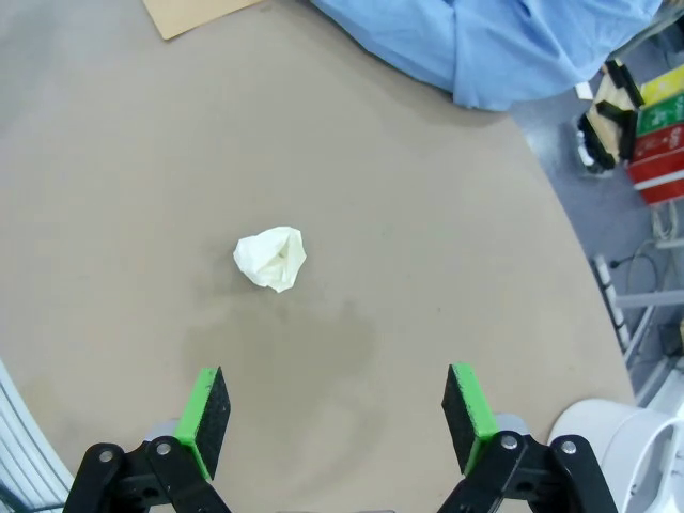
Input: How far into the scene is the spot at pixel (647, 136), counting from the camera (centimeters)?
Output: 154.0
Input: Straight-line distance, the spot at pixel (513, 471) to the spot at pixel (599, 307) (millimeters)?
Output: 434
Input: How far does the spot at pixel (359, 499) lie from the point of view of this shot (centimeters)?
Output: 32.6
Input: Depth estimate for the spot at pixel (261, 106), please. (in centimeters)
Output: 33.3
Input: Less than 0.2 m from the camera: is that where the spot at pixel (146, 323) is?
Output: No.
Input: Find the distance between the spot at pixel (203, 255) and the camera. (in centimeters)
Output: 31.3
